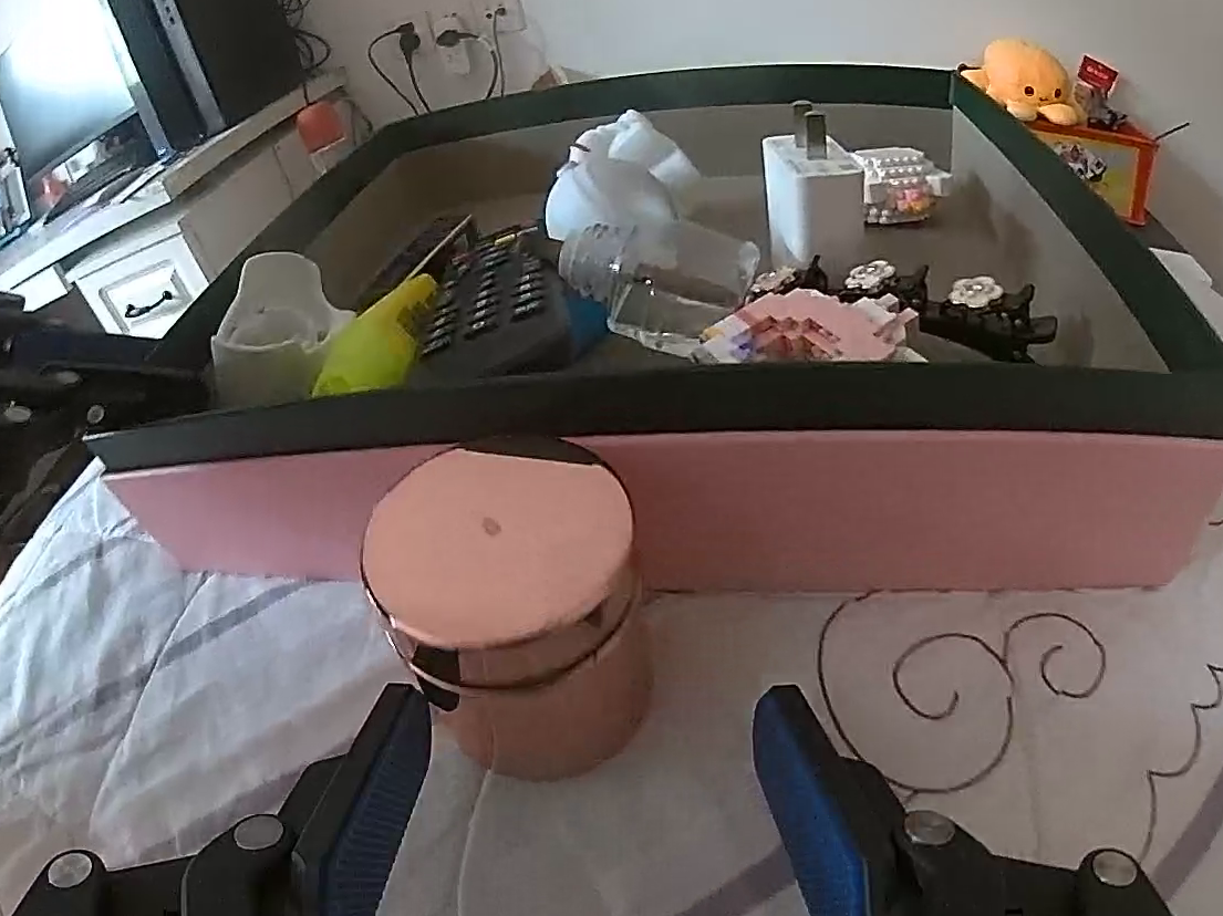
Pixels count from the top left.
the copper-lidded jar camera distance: 102 mm
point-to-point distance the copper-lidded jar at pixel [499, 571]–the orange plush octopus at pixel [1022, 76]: 1103 mm
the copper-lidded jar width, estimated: 39 mm
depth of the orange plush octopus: 685 mm
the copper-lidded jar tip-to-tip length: 63 mm
